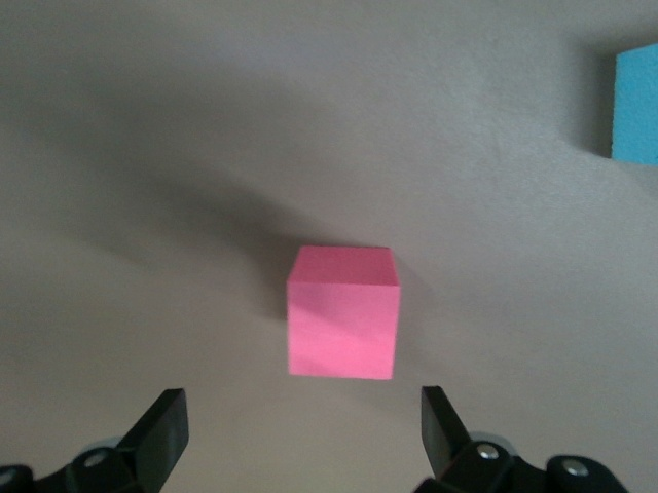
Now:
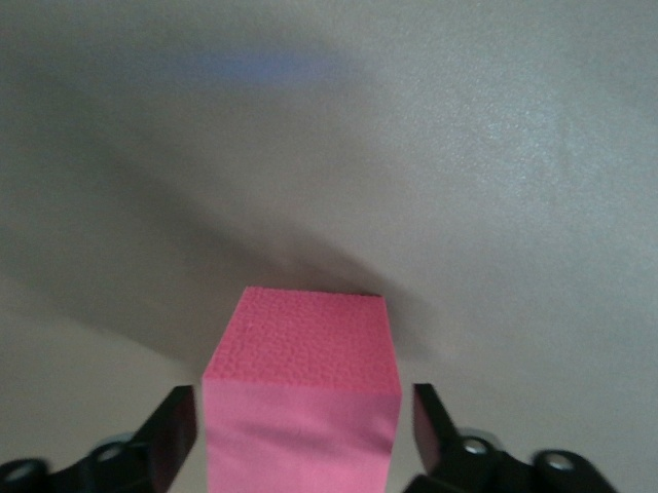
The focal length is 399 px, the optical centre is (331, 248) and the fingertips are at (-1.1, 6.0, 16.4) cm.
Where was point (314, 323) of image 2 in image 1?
[347, 260]
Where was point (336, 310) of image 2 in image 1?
[361, 254]
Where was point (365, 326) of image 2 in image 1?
[378, 263]
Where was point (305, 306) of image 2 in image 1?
[341, 253]
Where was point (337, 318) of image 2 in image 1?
[362, 258]
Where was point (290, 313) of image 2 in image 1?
[332, 256]
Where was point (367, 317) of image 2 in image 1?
[380, 257]
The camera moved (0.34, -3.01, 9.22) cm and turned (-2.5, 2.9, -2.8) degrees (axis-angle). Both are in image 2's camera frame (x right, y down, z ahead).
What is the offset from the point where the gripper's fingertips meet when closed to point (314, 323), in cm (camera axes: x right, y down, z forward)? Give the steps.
In image 1: (347, 260)
Lens distortion: small
With the camera's turn undone = (347, 260) rotated by (2.5, -2.9, 2.8) degrees = (327, 243)
Shift in y = 243 - 323 = -80 px
Pixels from centre = 243 - 248 = -5 px
Depth = (focal length * move down - pixels from centre * move ahead) / shift = (399 * (-3.01) - (-5) * 9.22) / (-80) = (-1200.99 - (-46.1)) / (-80) = -1154.89 / (-80) = 14.4 cm
Right of the camera = (x - centre x) * depth / focal length = (314 - 331) * 14.4 / 399 = -0.6 cm
Down from the camera = (y - centre y) * depth / focal length = (323 - 248) * 14.4 / 399 = 2.7 cm
From the fingertips = (right, down, depth) - fingertips = (-0.6, 2.7, 14.4) - (-1.1, 6.0, 16.4) = (0.5, -3.3, -2.0) cm
Between the fingers? no
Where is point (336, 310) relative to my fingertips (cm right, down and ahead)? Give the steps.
In image 1: (361, 254)
Lens distortion: small
With the camera's turn undone = (361, 254) rotated by (2.5, -2.9, 2.8) degrees = (341, 238)
Shift in y = 238 - 310 = -72 px
Pixels from centre = 238 - 248 = -10 px
Depth = (focal length * move down - pixels from centre * move ahead) / shift = (399 * (-3.01) - (-10) * 9.22) / (-72) = (-1200.99 - (-92.2)) / (-72) = -1108.79 / (-72) = 15.4 cm
Right of the camera = (x - centre x) * depth / focal length = (336 - 331) * 15.4 / 399 = 0.2 cm
Down from the camera = (y - centre y) * depth / focal length = (310 - 248) * 15.4 / 399 = 2.4 cm
From the fingertips = (right, down, depth) - fingertips = (0.2, 2.4, 15.4) - (-1.1, 6.0, 16.4) = (1.3, -3.6, -1.0) cm
Between the fingers? no
